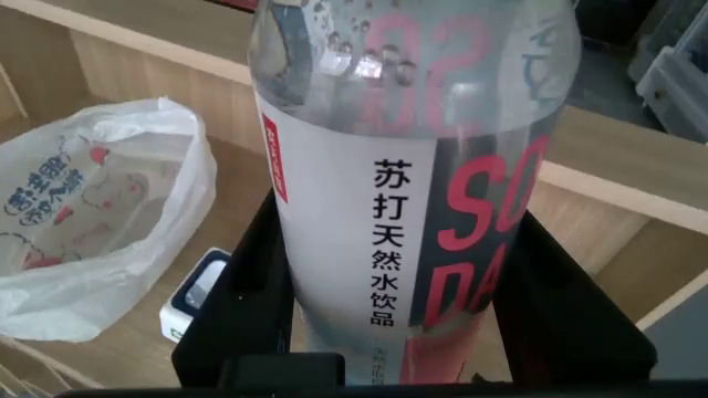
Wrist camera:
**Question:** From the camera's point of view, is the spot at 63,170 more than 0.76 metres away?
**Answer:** Nope

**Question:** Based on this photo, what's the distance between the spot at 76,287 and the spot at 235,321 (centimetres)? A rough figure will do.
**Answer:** 45 centimetres

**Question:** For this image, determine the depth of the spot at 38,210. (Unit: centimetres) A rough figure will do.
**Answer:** 50 centimetres

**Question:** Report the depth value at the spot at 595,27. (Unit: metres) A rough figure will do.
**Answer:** 3.51 metres

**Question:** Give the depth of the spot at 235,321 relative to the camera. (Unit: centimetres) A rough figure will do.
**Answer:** 8 centimetres

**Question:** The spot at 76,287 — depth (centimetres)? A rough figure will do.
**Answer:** 41 centimetres

